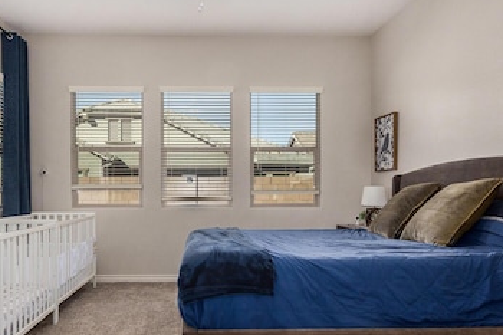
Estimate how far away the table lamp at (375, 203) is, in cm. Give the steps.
Edges: (373, 185), (368, 227)
True span ≈ 37.2 cm
Span in the image = √((373 − 368)² + (227 − 185)²) = 42 px
Focal length ≈ 410 px
Depth = focal length × true span ÷ span in the image = 410 × 37.2 ÷ 42 = 363.1 cm
